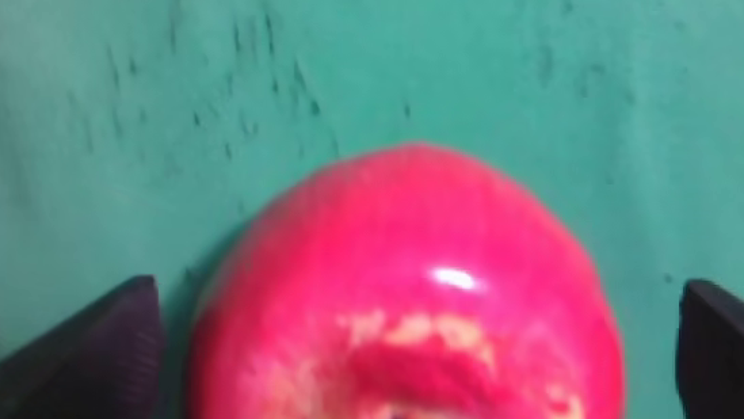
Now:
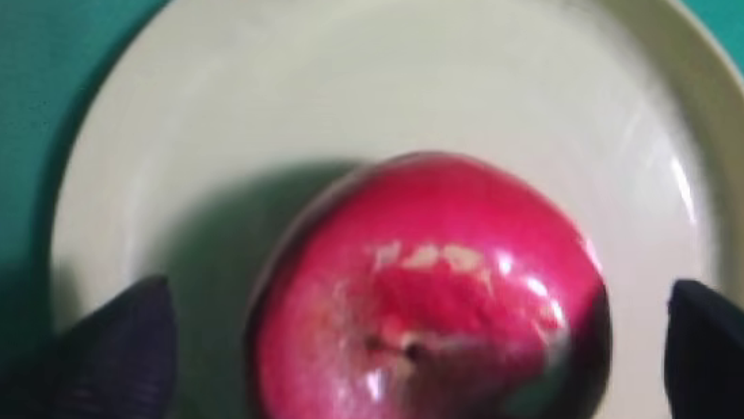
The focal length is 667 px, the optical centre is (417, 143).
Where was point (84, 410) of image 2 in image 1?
on the gripper
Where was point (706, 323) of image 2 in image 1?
on the gripper
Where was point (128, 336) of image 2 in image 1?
on the gripper
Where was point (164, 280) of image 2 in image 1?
on the gripper
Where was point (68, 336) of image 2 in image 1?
on the gripper
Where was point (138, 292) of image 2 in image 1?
on the gripper
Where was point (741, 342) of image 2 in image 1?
on the gripper
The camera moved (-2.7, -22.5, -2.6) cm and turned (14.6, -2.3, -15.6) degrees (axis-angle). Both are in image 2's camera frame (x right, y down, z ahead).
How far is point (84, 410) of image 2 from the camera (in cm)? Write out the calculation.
Same point in image 1: it moves with the camera, so can't triangulate
Depth by eye: about 8.9 cm
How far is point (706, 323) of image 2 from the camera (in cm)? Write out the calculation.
Same point in image 1: it moves with the camera, so can't triangulate
Depth by eye: about 10.4 cm
